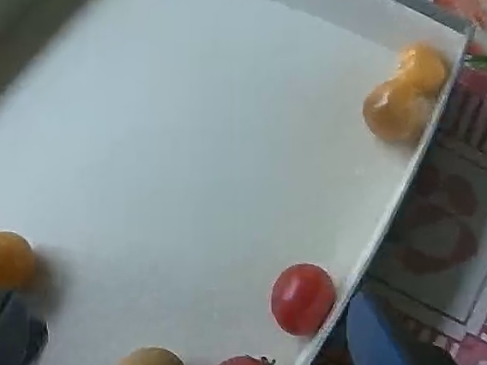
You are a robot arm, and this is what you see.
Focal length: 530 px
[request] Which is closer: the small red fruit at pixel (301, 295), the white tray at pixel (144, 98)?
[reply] The small red fruit is closer.
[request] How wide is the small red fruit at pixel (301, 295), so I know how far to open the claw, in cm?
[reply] Approximately 2.1 cm.
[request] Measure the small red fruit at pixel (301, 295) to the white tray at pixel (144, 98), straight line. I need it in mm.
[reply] About 112 mm.
